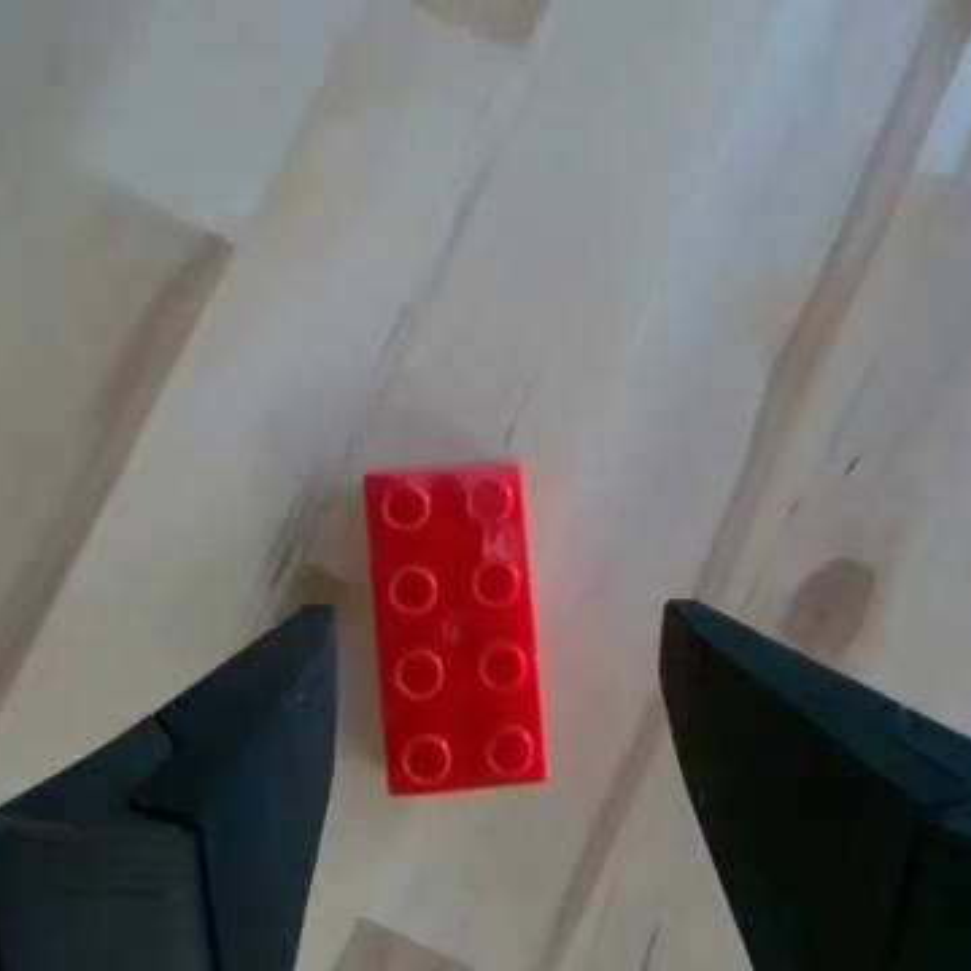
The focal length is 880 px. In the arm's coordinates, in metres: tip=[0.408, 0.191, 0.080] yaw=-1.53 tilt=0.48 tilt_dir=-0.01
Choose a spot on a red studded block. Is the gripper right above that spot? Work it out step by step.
Red studded block: at (449, 524)
Spot straight below the gripper: (470, 623)
Error right in the picture: about -0.005 m
Error up in the picture: about 0.020 m
Picture right, in the arm's axes = (cos(yaw), sin(yaw)) = (cos(-1.53), sin(-1.53)) = (0.041, -0.999)
Picture up, in the arm's axes = (-sin(yaw), cos(yaw)) = (0.999, 0.041)
Move = error right * picture right + error up * picture up = -0.005 * (0.041, -0.999) + 0.020 * (0.999, 0.041) = (0.020, 0.006) m
New position = tip + move = (0.408, 0.191) + (0.020, 0.006) = (0.428, 0.197) m
Distance to move = sqrt(0.020^2 + 0.006^2) = 0.021 m
Lined up (within 0.02 m)? 0.021 >= 0.02, so no
